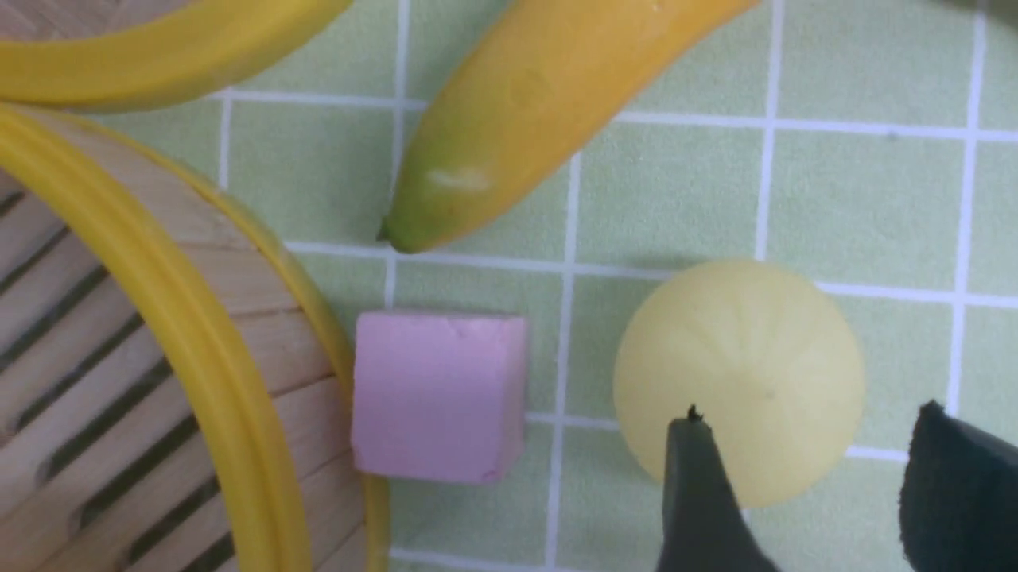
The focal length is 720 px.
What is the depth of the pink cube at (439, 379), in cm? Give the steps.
Real size ~ 3.8 cm
Endpoints: (435, 481), (443, 311)
Apparent size = sqrt((443 - 435)**2 + (481 - 311)**2) = 170 px
Depth = focal length * real size / apparent size = 720 * 3.8 / 170 = 16.1 cm
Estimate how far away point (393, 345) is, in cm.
16.2
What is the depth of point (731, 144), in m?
0.186
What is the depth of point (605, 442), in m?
0.191
